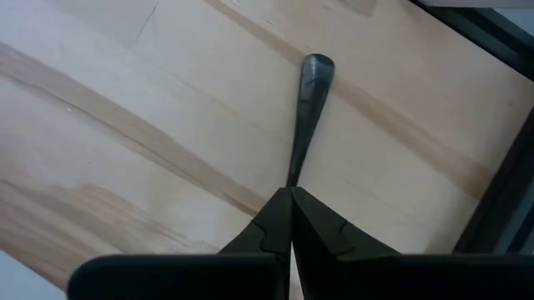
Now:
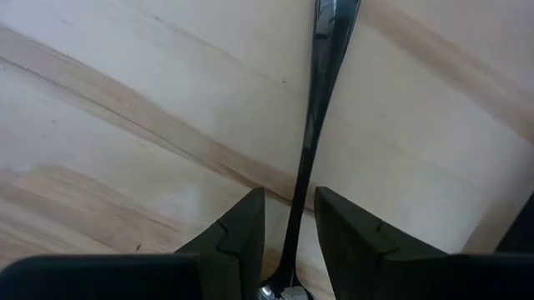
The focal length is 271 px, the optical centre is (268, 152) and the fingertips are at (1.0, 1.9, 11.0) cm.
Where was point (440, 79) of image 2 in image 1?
[394, 140]
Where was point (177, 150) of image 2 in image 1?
[189, 177]
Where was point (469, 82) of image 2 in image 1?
[414, 143]
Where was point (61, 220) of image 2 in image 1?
[92, 230]
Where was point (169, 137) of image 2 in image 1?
[184, 168]
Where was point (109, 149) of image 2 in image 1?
[137, 174]
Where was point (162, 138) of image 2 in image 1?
[178, 168]
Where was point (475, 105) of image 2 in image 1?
[419, 159]
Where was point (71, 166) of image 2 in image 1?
[106, 186]
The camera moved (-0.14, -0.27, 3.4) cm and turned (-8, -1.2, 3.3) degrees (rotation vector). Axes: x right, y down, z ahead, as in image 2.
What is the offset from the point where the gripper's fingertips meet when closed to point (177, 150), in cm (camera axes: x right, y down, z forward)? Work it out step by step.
Match in image 1: (189, 177)
Lens distortion: small
With the camera's turn undone = (189, 177) rotated by (8, 1.2, -3.3) degrees = (196, 143)
Shift in x = 196 - 177 = 19 px
Pixels from centre = 196 - 268 = -72 px
Depth = (focal length * move right - pixels from centre * move ahead) / shift = (271 * (-0.14) - (-72) * 3.4) / 19 = (-37.94 - (-244.8)) / 19 = 206.86 / 19 = 10.9 cm
Right of the camera = (x - centre x) * depth / focal length = (177 - 268) * 10.9 / 271 = -3.7 cm
Down from the camera = (y - centre y) * depth / focal length = (150 - 152) * 10.9 / 271 = -0.1 cm
From the fingertips = (right, down, depth) - fingertips = (-3.7, -0.1, 10.9) - (1.0, 1.9, 11.0) = (-4.7, -2.0, -0.1) cm
Between the fingers? no
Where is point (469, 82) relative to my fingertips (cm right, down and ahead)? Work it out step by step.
Match in image 1: (414, 143)
Lens distortion: small
With the camera's turn undone = (414, 143) rotated by (8, 1.2, -3.3) degrees = (422, 96)
Shift in x = 422 - 469 = -47 px
Pixels from centre = 422 - 268 = 154 px
Depth = (focal length * move right - pixels from centre * move ahead) / shift = (271 * (-0.14) - 154 * 3.4) / (-47) = (-37.94 - 523.6) / (-47) = -561.54 / (-47) = 11.9 cm
Right of the camera = (x - centre x) * depth / focal length = (469 - 268) * 11.9 / 271 = 8.8 cm
Down from the camera = (y - centre y) * depth / focal length = (82 - 152) * 11.9 / 271 = -3.1 cm
From the fingertips = (right, down, depth) - fingertips = (8.8, -3.1, 11.9) - (1.0, 1.9, 11.0) = (7.8, -5.0, 0.9) cm
Between the fingers? no
